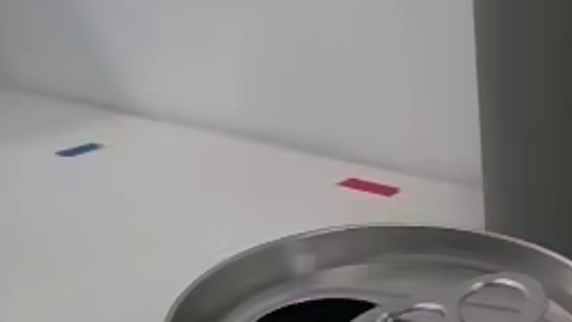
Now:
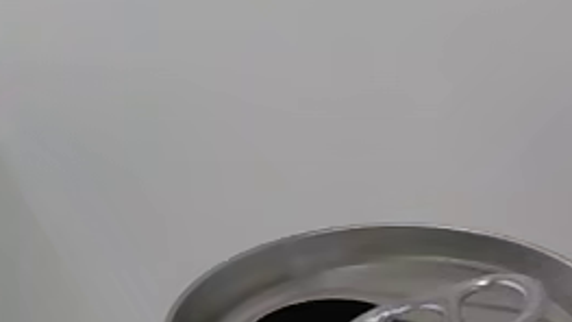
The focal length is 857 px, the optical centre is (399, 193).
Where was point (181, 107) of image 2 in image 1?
out of view
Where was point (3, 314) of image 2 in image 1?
out of view
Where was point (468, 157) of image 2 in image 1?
out of view
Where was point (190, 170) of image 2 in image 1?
out of view
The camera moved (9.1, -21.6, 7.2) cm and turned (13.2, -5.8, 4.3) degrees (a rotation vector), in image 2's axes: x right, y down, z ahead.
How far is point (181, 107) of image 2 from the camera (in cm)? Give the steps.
Same point in image 1: out of view, so can't triangulate
Depth by eye ~ 56.7 cm
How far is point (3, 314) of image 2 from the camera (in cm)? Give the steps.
Same point in image 1: out of view, so can't triangulate
Depth by eye ~ 76.4 cm
